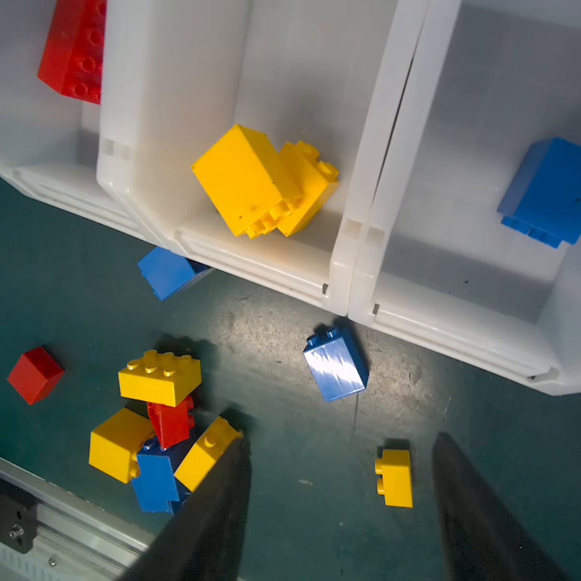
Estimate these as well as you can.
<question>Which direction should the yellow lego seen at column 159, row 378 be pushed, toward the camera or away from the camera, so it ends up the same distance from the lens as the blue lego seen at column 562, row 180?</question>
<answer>Toward the camera</answer>
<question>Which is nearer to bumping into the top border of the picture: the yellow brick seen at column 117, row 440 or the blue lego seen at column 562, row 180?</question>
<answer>The blue lego</answer>
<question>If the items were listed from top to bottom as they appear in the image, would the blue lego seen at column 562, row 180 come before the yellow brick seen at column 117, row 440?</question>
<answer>Yes</answer>
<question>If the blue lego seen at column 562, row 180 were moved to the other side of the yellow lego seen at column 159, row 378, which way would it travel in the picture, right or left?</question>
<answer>Left</answer>
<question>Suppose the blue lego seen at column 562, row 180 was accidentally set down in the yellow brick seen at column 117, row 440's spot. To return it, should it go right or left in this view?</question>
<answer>Right</answer>
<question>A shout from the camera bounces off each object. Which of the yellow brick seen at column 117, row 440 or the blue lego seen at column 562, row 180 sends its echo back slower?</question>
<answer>The yellow brick</answer>
